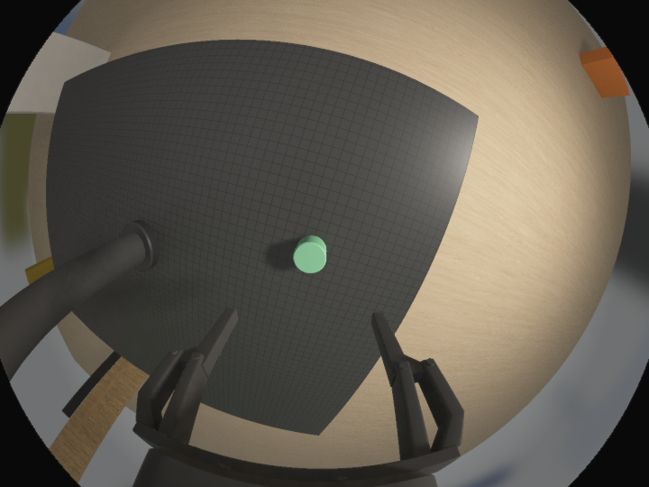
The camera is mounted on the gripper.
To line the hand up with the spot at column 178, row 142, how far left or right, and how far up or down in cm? 19.7 to the left, 16.1 up
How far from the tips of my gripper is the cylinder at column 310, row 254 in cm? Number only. 11.8
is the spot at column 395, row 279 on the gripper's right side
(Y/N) Y
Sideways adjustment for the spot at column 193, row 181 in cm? 17.0 to the left
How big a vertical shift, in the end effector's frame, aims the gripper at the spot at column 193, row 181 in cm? 9.7 up
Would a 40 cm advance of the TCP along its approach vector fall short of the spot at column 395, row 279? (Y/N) N
